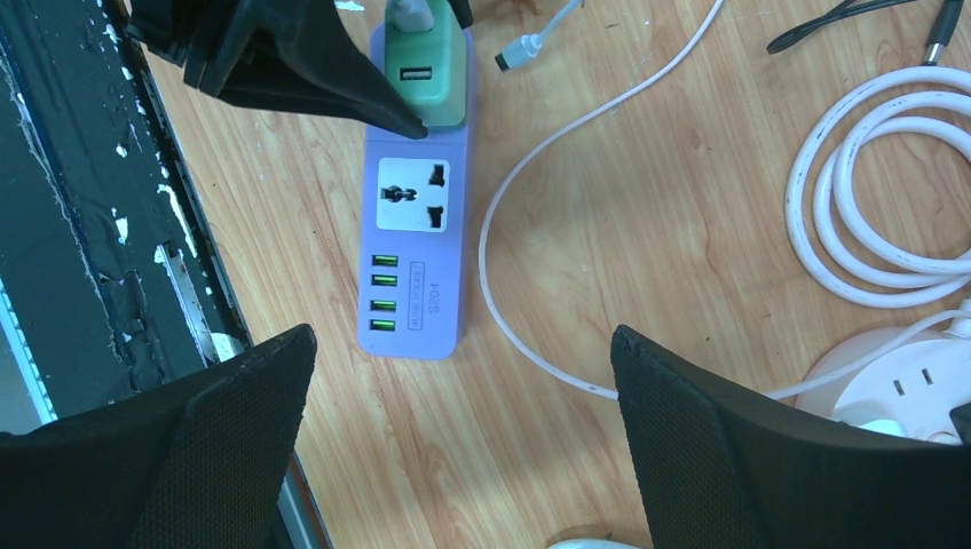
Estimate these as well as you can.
1. Suppose the gripper picks items starting from the bottom of the frame and working up. Which of the socket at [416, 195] or the green USB plug does it pick first?
The socket
2. In top-left-origin pixel coordinates, is the y of the green USB plug minus the y of the socket positive or negative?
Negative
